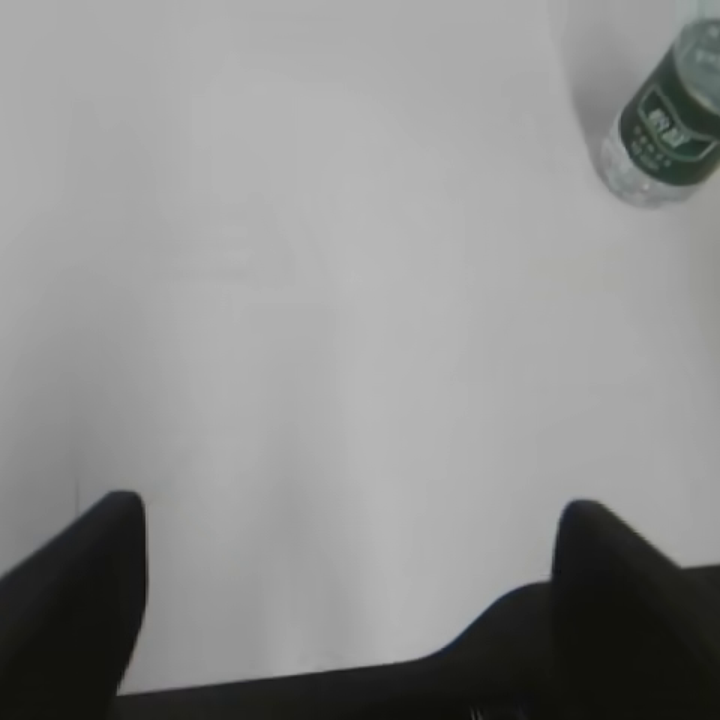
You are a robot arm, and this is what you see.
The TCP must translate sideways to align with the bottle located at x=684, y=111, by 151 millimetres to the right.
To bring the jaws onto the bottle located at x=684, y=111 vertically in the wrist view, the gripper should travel 46 millimetres up.
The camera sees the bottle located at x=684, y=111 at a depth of 339 millimetres.
